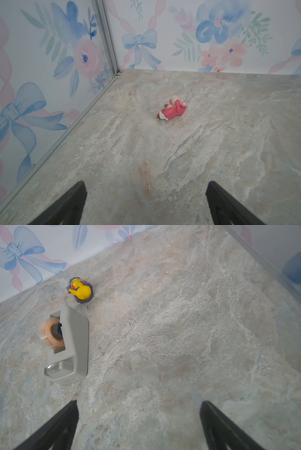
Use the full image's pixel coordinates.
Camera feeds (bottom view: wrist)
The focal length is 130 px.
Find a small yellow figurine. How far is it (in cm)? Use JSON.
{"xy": [81, 290], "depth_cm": 26.5}
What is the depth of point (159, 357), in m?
0.19
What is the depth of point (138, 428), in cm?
16.6
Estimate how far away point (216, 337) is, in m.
0.18
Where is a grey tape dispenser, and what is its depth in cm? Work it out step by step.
Pixel: (70, 346)
Endpoints: (64, 306), (64, 383)
Span in the image = 383 - 306 = 77 px
Actual span ≈ 12.2 cm
Distance from the camera = focal length * actual span / span in the image = 130 * 12.2 / 77 = 20.6 cm
